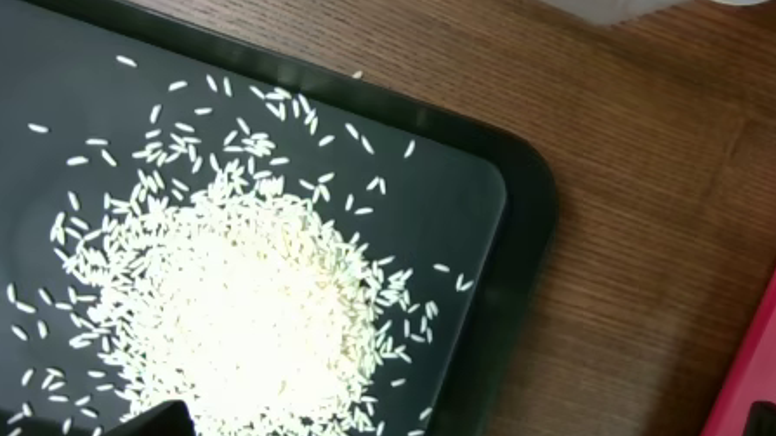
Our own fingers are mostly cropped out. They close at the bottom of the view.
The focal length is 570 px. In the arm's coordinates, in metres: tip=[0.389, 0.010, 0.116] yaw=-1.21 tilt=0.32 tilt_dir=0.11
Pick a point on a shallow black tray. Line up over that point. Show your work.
Shallow black tray: pixel (490, 165)
Spot straight below the gripper: (444, 271)
Error right in the picture: about 0.016 m
Error up in the picture: about 0.041 m
Picture right, in the arm's axes = (cos(yaw), sin(yaw)) = (cos(-1.21), sin(-1.21)) = (0.353, -0.936)
Picture up, in the arm's axes = (-sin(yaw), cos(yaw)) = (0.936, 0.353)
Move = error right * picture right + error up * picture up = 0.016 * (0.353, -0.936) + 0.041 * (0.936, 0.353) = (0.044, -0.001) m
Goal = tip + move = (0.389, 0.010) + (0.044, -0.001) = (0.433, 0.009) m
Length of the move = sqrt(0.044^2 + (-0.001)^2) = 0.044 m
Lined up to begin with (within 0.02 m)? 0.044 >= 0.02, so no
